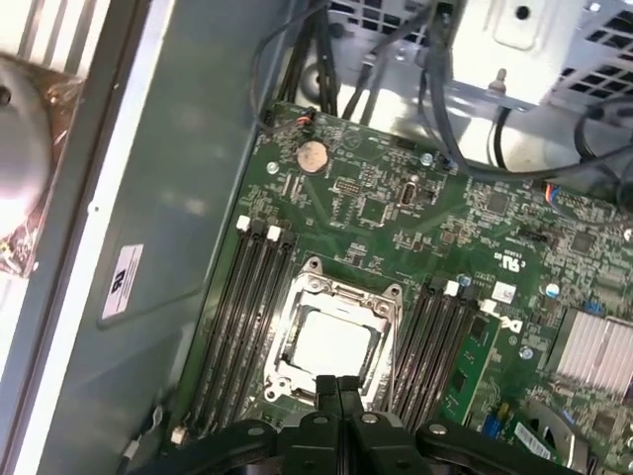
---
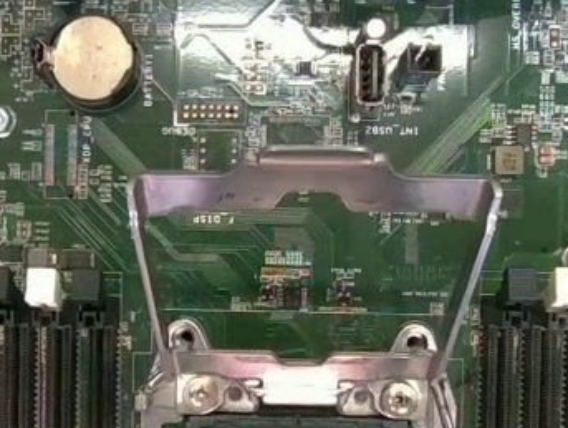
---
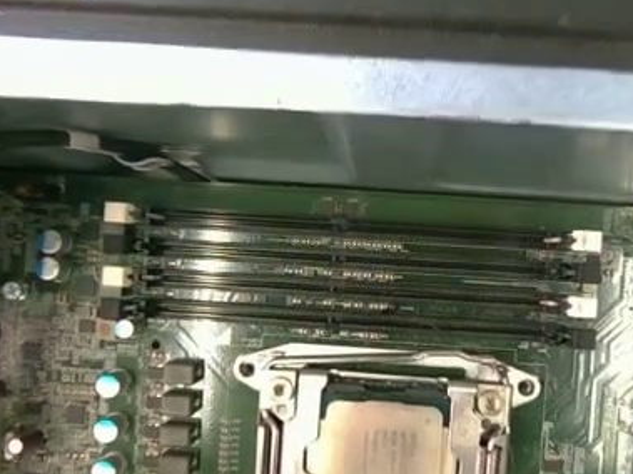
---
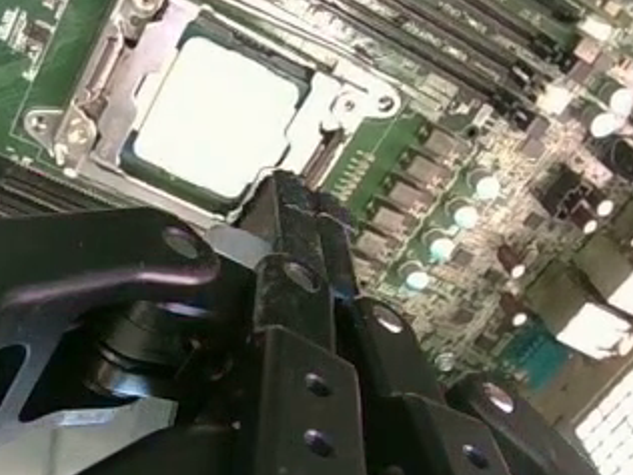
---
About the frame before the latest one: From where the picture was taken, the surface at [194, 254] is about 9 in away.
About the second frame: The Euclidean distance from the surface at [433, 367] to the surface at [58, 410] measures 4 in.
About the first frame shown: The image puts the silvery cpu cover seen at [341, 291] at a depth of 10 in.
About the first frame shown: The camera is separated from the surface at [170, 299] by 8 in.
